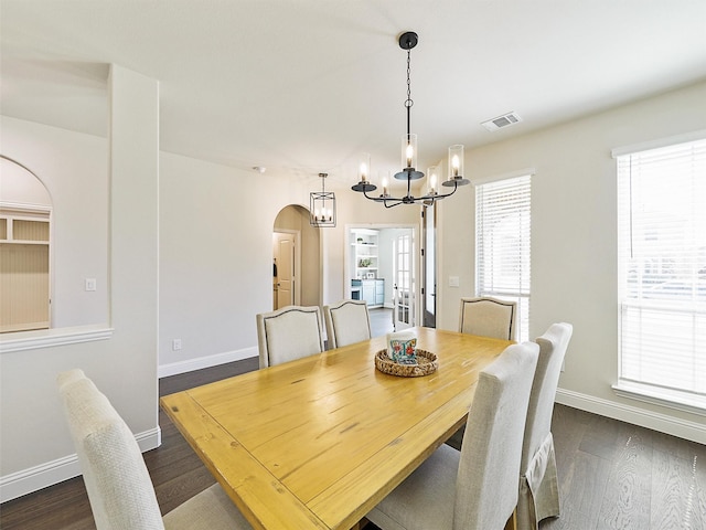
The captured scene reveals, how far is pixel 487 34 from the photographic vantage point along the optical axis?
1.82 m

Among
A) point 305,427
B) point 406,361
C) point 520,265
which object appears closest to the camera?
point 305,427

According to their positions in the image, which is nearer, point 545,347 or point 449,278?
point 545,347

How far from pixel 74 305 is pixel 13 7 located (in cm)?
249

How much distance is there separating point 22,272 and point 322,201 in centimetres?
415

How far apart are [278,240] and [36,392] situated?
4919 mm

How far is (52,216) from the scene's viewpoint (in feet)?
9.69

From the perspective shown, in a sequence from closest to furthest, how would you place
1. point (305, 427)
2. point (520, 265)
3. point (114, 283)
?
point (305, 427) → point (114, 283) → point (520, 265)

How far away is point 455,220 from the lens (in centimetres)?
376

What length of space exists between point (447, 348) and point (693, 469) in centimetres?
172

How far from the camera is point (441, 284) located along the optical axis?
3.92 meters

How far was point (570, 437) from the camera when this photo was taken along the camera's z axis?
237 cm

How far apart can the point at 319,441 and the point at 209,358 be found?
11.5ft

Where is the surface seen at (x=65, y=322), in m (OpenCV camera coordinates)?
(-2.83, 0.57, 3.03)

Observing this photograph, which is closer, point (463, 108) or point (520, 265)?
point (463, 108)

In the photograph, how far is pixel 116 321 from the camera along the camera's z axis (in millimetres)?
2143

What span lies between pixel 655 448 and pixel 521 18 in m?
3.01

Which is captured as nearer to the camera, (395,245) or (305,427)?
(305,427)

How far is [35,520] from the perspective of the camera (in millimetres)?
1636

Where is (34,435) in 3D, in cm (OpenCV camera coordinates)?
(-194, 104, 188)

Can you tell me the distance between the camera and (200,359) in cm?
393

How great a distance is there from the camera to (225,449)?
3.30 feet

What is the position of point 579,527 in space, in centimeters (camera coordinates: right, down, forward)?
(116, 134, 157)
